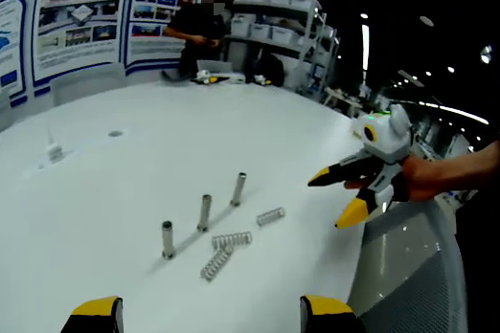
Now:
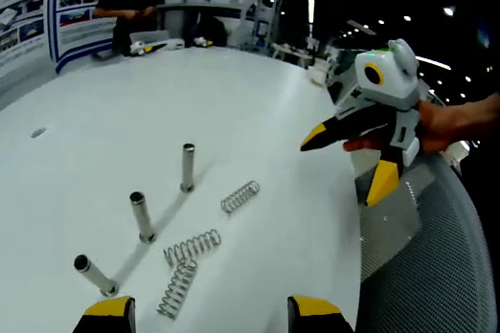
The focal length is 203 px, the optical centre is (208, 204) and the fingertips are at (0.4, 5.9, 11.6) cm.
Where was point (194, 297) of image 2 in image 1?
[226, 273]
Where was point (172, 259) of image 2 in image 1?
[217, 244]
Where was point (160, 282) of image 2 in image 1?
[205, 257]
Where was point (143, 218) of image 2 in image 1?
[205, 213]
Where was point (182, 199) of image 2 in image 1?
[230, 210]
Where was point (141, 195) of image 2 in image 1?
[209, 197]
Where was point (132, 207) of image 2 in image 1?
[202, 202]
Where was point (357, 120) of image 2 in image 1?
[356, 167]
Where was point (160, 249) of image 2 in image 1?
[210, 236]
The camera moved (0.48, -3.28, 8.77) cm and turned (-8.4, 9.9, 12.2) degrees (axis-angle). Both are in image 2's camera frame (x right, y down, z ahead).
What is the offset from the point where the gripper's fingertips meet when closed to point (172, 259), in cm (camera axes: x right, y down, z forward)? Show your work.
Match in image 1: (217, 244)
Lens distortion: small
With the camera's turn undone = (217, 244) rotated by (8.4, -9.9, -12.2) degrees = (187, 215)
Disparity in y = 215 - 259 = -44 px
Pixels from centre = 215 - 204 = 11 px
Depth = (focal length × move down - pixels from centre × move ahead) / disparity = (203 × (-3.28) - 11 × 8.77) / (-44) = (-665.84 - 96.47) / (-44) = -762.31 / (-44) = 17.3 cm
Right of the camera ≈ -3.1 cm
Down from the camera ≈ 4.9 cm
From the fingertips = (right, down, depth) - fingertips = (-3.1, 4.9, 17.3) - (0.4, 5.9, 11.6) = (-3.5, -1.0, 5.7) cm
Is that point where the fingertips would close? no
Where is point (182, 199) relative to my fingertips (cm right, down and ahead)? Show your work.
Match in image 1: (230, 210)
Lens distortion: small
With the camera's turn undone = (230, 210) rotated by (8.4, -9.9, -12.2) degrees = (193, 179)
Disparity in y = 179 - 199 = -20 px
Pixels from centre = 179 - 204 = -25 px
Depth = (focal length × move down - pixels from centre × move ahead) / disparity = (203 × (-3.28) - (-25) × 8.77) / (-20) = (-665.84 - (-219.25)) / (-20) = -446.59 / (-20) = 22.3 cm
Right of the camera = (x - centre x) × depth / focal length = (182 - 208) × 22.3 / 203 = -2.9 cm
Down from the camera = (y - centre y) × depth / focal length = (199 - 204) × 22.3 / 203 = -0.5 cm
From the fingertips = (right, down, depth) - fingertips = (-2.9, -0.5, 22.3) - (0.4, 5.9, 11.6) = (-3.3, -6.4, 10.7) cm
Is that point where the fingertips would close? no
